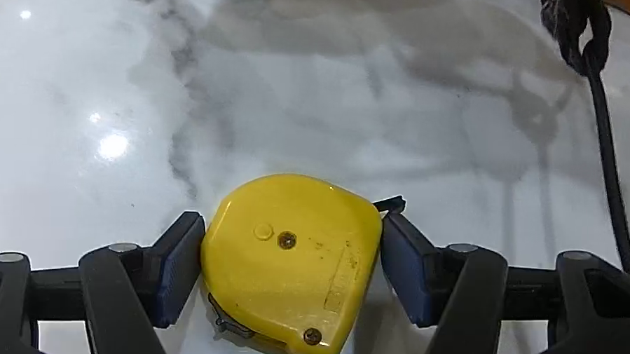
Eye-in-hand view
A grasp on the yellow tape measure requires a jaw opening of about 44mm.
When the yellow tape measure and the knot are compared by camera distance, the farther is the knot.
